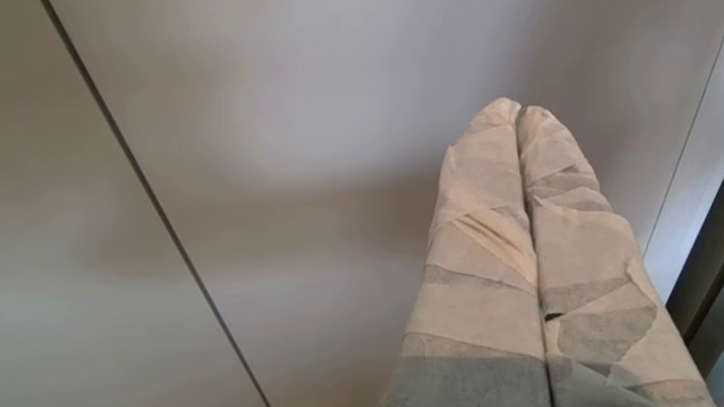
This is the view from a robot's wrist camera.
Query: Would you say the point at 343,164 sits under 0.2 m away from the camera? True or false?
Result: false
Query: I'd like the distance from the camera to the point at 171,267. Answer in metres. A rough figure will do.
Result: Its depth is about 0.57 m.
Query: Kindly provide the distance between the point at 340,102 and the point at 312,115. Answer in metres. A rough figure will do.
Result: Estimated: 0.02 m.
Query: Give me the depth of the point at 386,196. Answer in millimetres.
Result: It's roughly 562 mm from the lens.
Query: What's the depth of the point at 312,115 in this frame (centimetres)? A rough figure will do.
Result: Approximately 48 cm.
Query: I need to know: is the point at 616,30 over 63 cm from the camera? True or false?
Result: false
